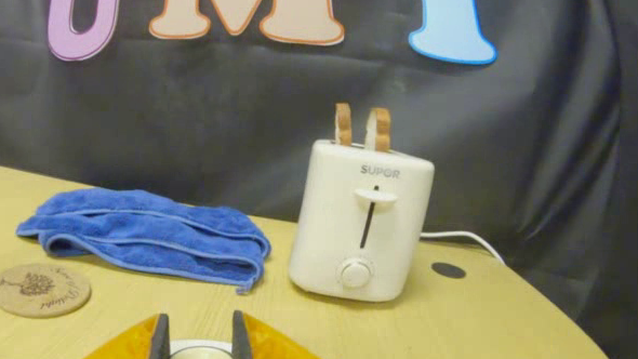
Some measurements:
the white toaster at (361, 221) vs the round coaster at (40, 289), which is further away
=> the white toaster
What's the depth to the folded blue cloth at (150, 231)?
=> 0.380m
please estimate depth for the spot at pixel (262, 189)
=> 0.736m
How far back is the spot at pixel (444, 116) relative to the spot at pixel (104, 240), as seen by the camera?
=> 0.331m
